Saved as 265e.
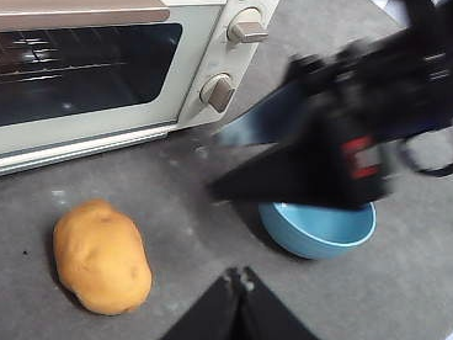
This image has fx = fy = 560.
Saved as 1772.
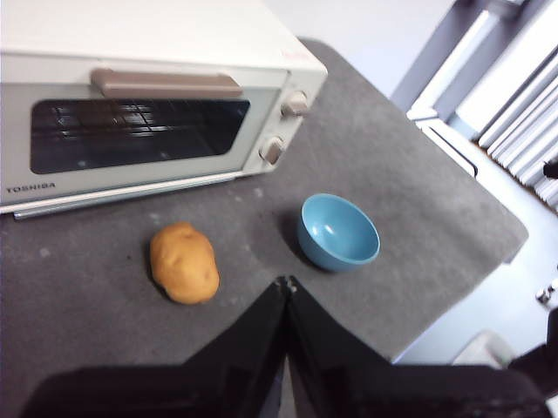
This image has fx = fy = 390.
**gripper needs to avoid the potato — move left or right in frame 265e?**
right

